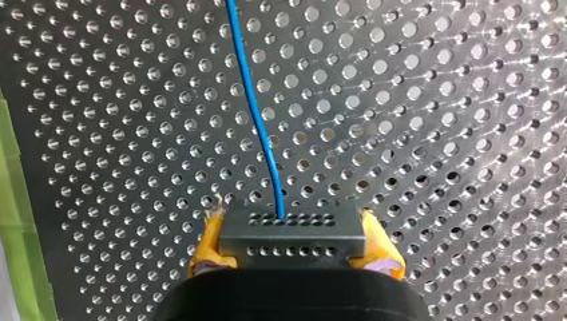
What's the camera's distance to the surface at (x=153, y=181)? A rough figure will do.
32cm
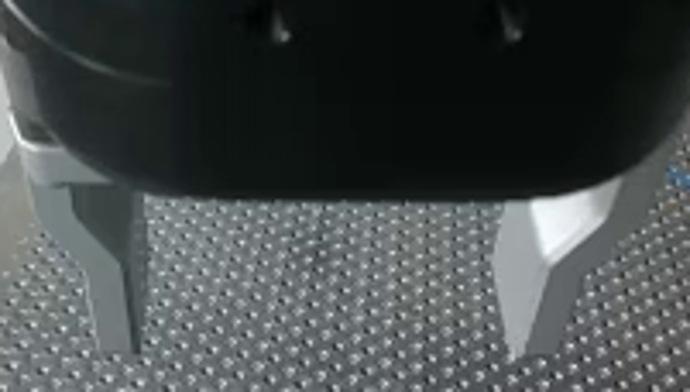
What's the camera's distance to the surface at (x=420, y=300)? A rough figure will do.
73cm
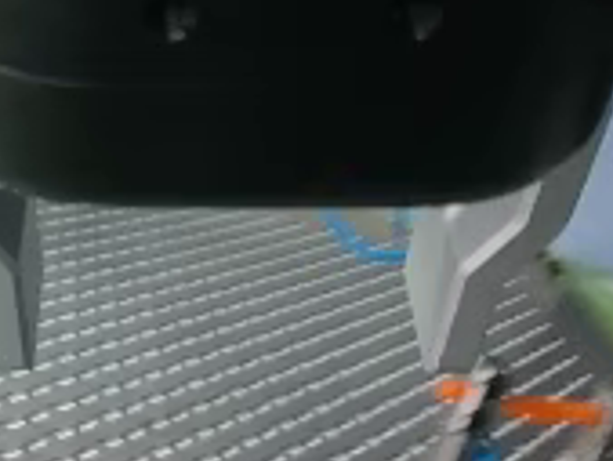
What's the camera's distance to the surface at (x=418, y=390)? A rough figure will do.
56cm
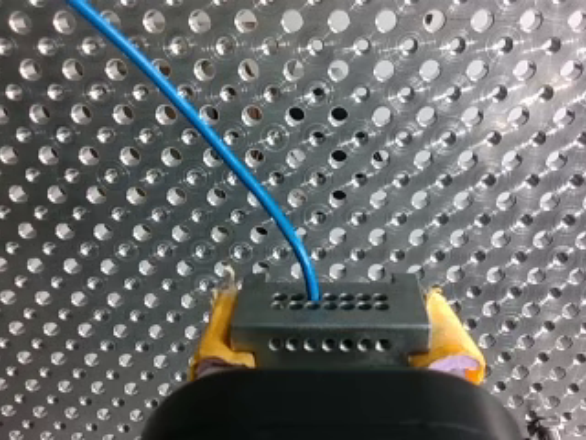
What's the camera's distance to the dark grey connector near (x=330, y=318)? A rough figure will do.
11cm
